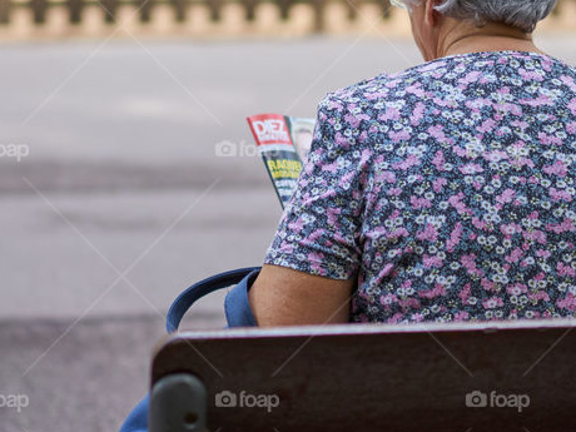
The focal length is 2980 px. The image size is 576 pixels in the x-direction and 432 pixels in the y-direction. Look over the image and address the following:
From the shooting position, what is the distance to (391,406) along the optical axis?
3.65 m

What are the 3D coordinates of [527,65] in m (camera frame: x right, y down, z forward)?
(0.35, -0.22, 4.42)

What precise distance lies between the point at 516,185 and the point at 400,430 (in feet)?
2.01

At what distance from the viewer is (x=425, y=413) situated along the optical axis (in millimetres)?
3680

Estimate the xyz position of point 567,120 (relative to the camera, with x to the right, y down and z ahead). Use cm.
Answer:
(40, -14, 430)

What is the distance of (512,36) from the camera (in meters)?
4.62

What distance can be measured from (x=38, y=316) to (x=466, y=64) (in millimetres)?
5535

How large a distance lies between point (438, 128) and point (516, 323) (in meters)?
0.66

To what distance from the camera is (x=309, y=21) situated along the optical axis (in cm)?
2284

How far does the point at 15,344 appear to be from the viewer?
9209 millimetres

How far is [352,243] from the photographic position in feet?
13.8

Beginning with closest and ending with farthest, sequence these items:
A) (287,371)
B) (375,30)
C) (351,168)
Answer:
(287,371) → (351,168) → (375,30)

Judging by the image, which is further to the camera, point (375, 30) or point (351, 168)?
point (375, 30)

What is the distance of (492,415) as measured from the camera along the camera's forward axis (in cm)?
373

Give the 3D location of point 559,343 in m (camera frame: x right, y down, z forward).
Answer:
(0.33, 0.16, 3.65)

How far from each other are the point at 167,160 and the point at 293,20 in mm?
9193

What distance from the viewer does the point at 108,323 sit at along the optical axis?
9.71m

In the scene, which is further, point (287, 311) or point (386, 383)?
point (287, 311)

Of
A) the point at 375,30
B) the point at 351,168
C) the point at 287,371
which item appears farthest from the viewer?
the point at 375,30

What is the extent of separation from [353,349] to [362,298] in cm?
75

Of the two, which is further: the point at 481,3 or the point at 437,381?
the point at 481,3

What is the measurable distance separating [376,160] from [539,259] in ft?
0.89

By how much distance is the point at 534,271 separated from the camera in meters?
4.21
